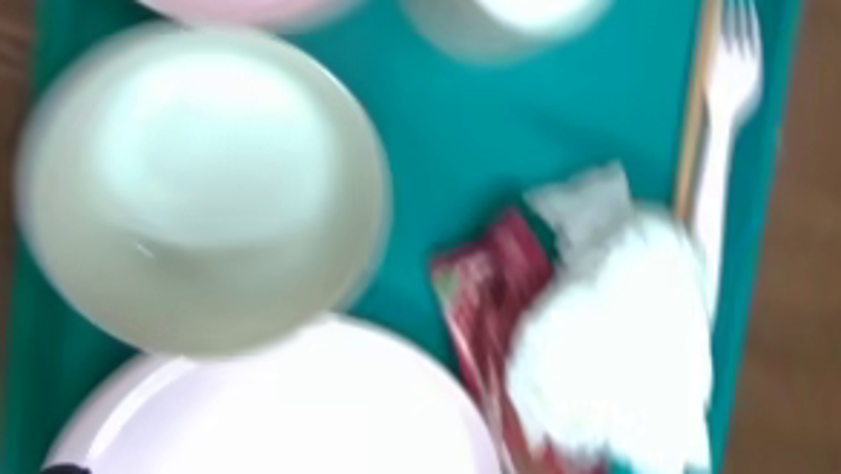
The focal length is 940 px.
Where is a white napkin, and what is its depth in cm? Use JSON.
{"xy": [612, 343], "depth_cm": 38.9}
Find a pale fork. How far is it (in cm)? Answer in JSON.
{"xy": [733, 84], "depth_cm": 41.8}
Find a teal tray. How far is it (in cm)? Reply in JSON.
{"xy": [489, 130], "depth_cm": 40.0}
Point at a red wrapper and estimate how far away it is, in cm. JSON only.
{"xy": [489, 280], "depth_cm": 39.0}
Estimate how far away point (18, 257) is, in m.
0.350
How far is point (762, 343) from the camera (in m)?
0.457
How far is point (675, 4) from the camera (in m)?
0.415
